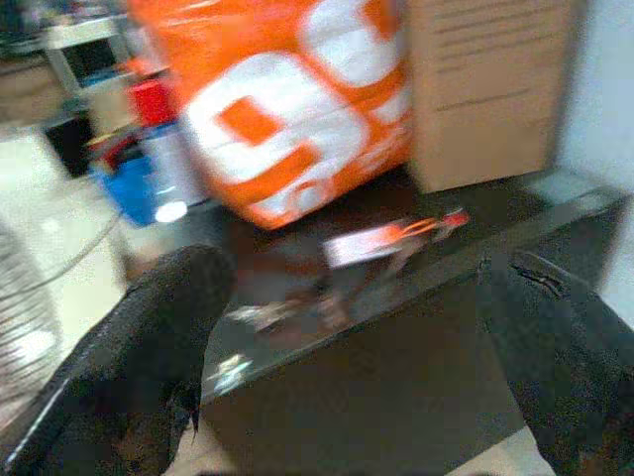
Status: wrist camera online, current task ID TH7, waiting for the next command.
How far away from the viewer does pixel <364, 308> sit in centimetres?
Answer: 39.9cm
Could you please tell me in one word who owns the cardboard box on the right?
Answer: Unknown
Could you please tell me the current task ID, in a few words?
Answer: Task ID TH7.
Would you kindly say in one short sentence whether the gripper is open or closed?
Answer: The gripper is open.
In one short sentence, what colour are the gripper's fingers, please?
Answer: The gripper's fingers are black.
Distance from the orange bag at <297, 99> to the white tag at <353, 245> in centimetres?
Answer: 17.6cm
